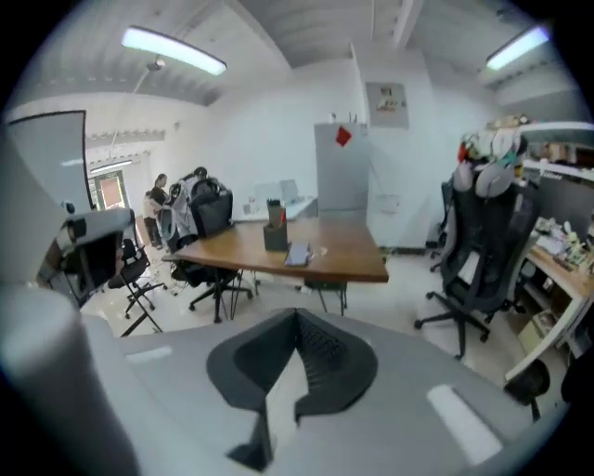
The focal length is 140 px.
<question>Where in the image do you see any table, and how far from the camera (in mm)?</question>
<answer>column 278, row 256, 530 millimeters</answer>
<question>Which has the lower depth value, the surface at column 318, row 230 or the surface at column 205, row 307?</question>
<answer>surface at column 318, row 230</answer>
